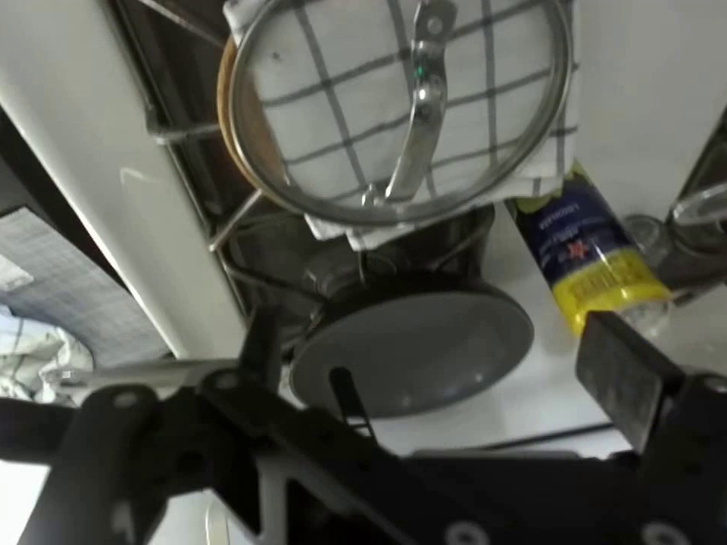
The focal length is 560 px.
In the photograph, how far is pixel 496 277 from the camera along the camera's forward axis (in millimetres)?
523

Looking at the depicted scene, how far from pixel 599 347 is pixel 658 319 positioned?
0.714 ft

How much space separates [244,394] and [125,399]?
0.075 ft

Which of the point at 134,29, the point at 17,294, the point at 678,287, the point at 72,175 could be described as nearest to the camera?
the point at 134,29

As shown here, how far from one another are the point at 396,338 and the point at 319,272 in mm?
84

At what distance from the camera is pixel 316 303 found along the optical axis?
46.1cm

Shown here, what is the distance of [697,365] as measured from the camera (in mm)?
723

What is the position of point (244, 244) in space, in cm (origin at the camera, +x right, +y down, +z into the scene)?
(-9.4, -2.3, 43.6)

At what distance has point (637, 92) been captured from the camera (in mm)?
392

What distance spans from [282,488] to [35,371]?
2.622 feet

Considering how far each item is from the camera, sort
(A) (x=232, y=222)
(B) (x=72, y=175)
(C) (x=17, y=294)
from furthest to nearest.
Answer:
(C) (x=17, y=294) > (A) (x=232, y=222) > (B) (x=72, y=175)

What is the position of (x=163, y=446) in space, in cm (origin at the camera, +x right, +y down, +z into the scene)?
(-3.9, 3.4, 10.6)

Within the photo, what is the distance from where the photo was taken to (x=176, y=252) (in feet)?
1.396

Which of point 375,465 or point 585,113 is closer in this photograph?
point 375,465

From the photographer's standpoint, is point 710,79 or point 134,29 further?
point 710,79

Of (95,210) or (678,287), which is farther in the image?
(678,287)

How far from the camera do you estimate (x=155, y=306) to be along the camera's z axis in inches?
18.31

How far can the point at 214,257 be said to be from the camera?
0.443 metres

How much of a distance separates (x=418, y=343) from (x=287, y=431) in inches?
15.36

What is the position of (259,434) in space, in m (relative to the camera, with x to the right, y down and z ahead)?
(-0.018, 0.028, 0.093)

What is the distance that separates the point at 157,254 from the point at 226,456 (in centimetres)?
33.8

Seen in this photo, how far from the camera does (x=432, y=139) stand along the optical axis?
28.7cm

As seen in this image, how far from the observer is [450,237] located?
0.453 m
